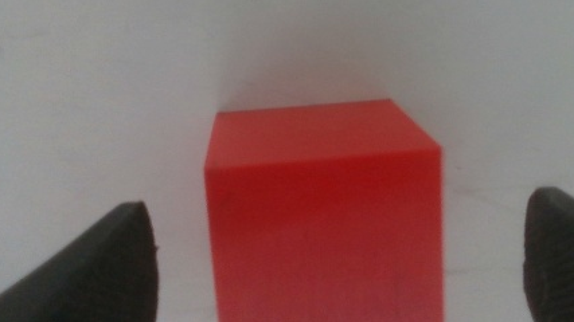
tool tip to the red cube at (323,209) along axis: 1.4 centimeters.
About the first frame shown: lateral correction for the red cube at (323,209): Left: 0.5 centimeters.
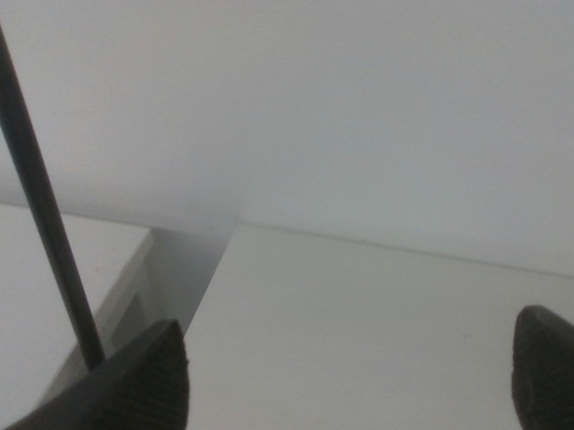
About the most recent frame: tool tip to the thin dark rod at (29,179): 34.4 centimeters.
